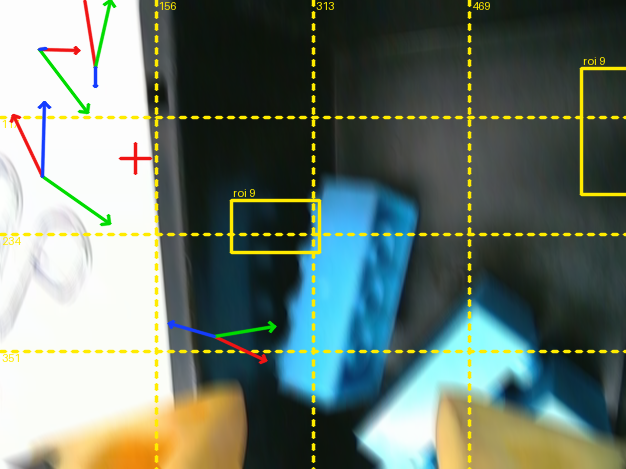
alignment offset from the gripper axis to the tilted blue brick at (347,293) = 0.2 centimetres right, 0.3 centimetres up.
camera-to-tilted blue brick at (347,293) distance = 13.0 centimetres.
